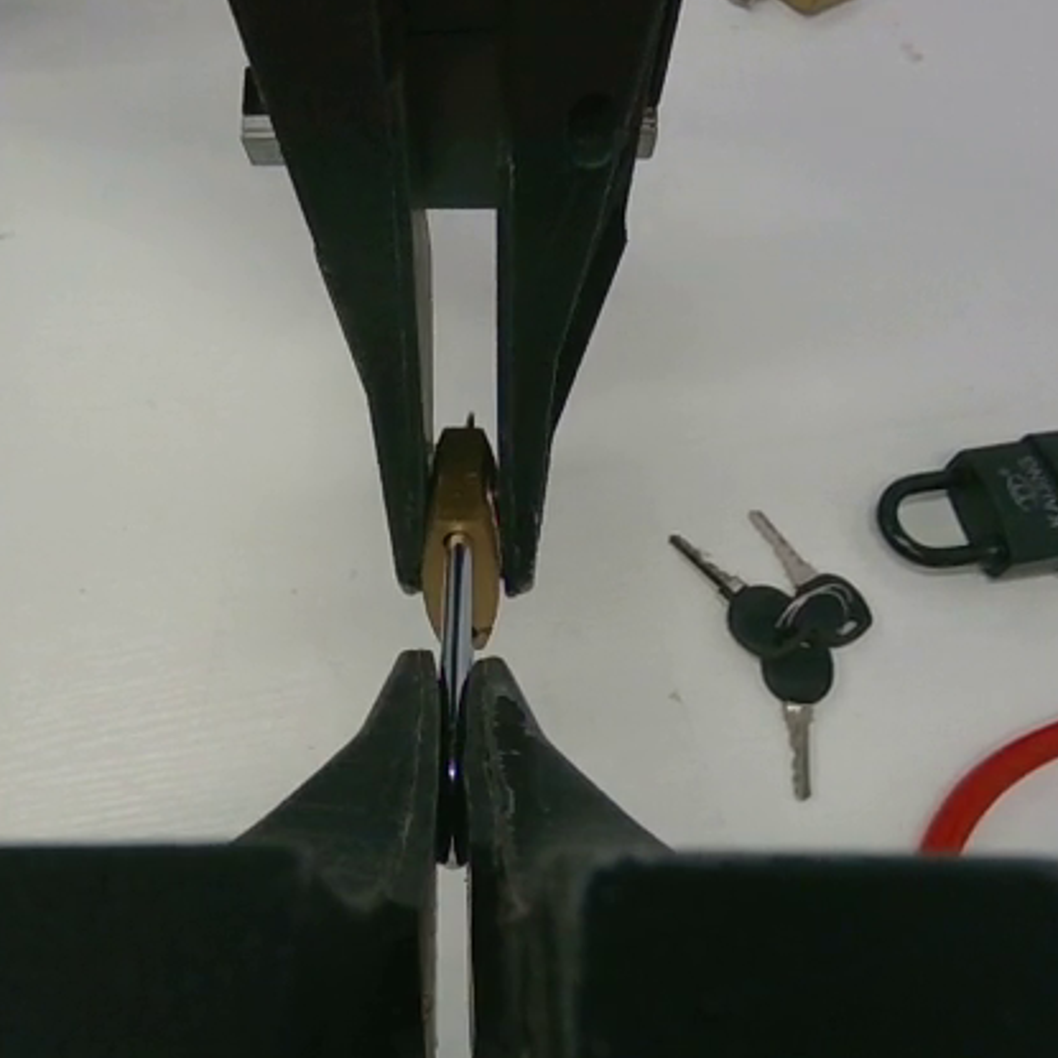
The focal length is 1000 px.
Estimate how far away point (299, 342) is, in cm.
41.3
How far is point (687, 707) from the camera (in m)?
0.358
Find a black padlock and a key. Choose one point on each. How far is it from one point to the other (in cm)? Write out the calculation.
Black padlock: pixel (1033, 508), depth ≈ 38.4 cm
Key: pixel (801, 674), depth ≈ 36.2 cm
Gap across the image ≈ 11.6 cm
Depth gap = 38.4 − 36.2 = 2.2 cm
Distance = √(gap across the image² + depth gap²) = √(11.6² + 2.2²) = 11.8 cm
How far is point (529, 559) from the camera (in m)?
0.175
